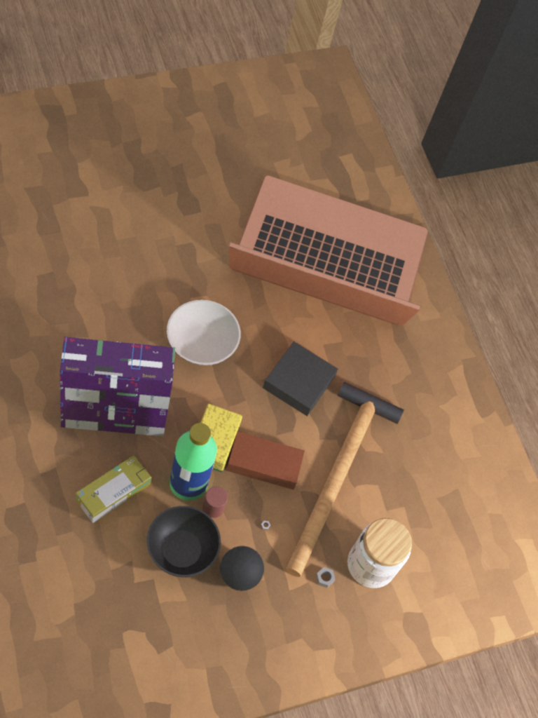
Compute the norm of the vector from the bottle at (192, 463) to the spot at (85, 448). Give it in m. 0.23 m
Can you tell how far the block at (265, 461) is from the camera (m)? 1.84 m
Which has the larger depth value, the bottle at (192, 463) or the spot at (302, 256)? the spot at (302, 256)
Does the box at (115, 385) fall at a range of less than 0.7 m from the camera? no
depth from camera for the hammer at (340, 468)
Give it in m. 1.86 m
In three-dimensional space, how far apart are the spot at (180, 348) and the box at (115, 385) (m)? 0.24 m
